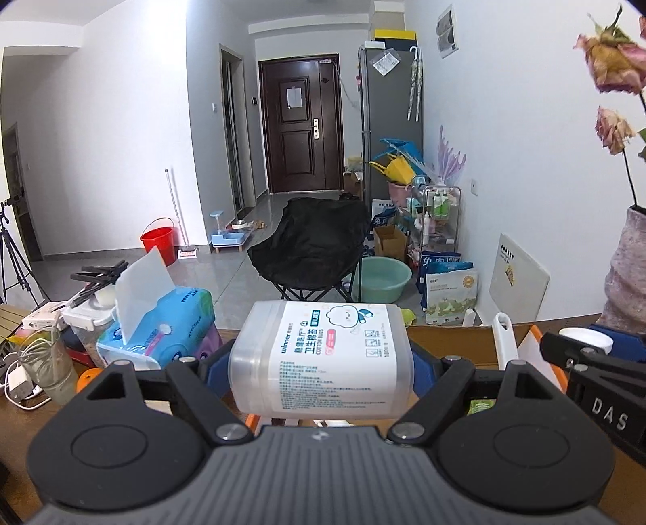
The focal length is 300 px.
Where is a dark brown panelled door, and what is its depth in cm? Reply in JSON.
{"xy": [300, 120], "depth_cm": 401.8}
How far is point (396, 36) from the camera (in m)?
2.132
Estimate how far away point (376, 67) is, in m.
2.212
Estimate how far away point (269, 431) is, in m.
0.059
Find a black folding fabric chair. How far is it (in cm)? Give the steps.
Position in the image: (311, 238)
Endpoints: (254, 245), (364, 248)
Size in the image = √((364 − 254)² + (248 − 245)²) = 110 px
Real size ≈ 54.2 cm
Depth = focal length × real size ÷ size in the image = 300 × 54.2 ÷ 110 = 147.8 cm
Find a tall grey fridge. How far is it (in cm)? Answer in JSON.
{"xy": [389, 120], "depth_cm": 245.7}
